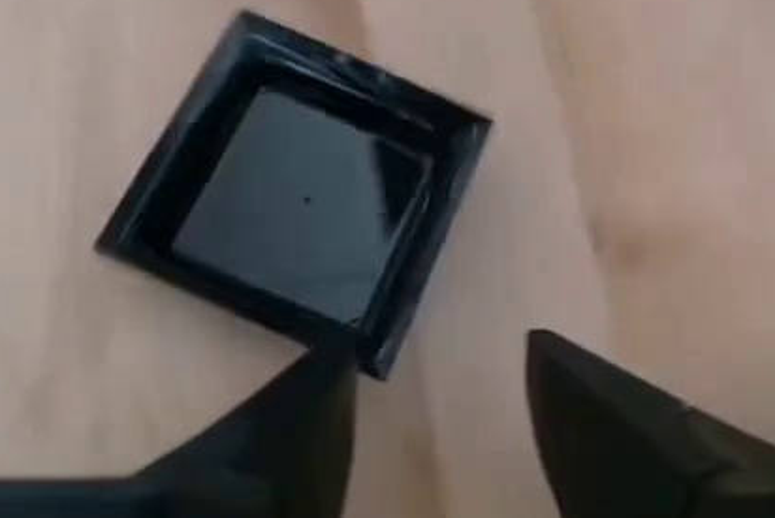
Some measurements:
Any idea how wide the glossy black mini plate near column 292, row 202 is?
6.2 cm
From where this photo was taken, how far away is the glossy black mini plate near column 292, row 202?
13.4 cm
